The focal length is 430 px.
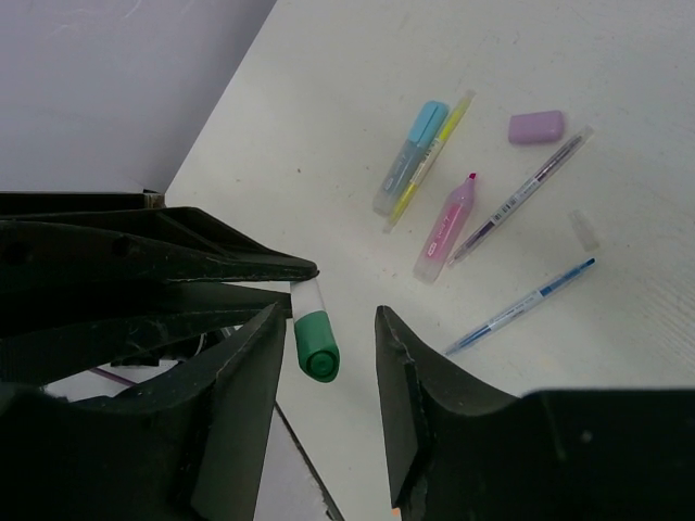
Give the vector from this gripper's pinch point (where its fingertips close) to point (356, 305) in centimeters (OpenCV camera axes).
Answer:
(1.6, 2.3, 29.1)

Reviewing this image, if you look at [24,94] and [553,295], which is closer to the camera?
[553,295]

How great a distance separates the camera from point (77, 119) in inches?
24.88

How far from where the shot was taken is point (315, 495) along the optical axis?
0.43 metres

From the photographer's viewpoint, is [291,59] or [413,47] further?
[291,59]

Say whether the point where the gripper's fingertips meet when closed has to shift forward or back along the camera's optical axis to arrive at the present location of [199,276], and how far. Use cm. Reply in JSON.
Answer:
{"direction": "forward", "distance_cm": 2.5}

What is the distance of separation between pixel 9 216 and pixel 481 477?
0.19 m

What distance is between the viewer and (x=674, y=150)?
0.975 feet

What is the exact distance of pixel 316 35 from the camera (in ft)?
1.83

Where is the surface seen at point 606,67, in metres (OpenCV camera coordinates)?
(0.205, -0.158, 0.334)

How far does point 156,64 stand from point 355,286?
486mm

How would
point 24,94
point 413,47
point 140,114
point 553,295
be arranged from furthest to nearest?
point 140,114, point 24,94, point 413,47, point 553,295

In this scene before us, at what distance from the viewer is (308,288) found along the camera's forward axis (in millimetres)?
183

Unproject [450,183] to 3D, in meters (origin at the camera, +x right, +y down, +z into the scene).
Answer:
(0.096, -0.078, 0.400)

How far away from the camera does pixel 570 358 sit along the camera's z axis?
1.030ft

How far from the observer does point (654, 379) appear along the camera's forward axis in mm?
281

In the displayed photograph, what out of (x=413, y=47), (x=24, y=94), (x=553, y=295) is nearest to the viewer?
(x=553, y=295)

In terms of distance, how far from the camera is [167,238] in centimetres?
19.9

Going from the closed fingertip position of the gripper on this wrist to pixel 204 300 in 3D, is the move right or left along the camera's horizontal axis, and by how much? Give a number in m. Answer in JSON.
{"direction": "left", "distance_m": 0.058}

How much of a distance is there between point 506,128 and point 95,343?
1.161 feet

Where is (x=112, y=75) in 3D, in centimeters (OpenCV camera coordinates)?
(-34.6, -28.2, 61.9)

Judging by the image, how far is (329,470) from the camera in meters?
0.42

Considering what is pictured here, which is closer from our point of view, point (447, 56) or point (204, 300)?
point (204, 300)

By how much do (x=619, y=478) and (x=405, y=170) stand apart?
405mm

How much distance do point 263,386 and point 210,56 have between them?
703mm

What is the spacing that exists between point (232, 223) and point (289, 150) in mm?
132

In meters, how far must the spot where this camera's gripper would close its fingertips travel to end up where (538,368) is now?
0.24
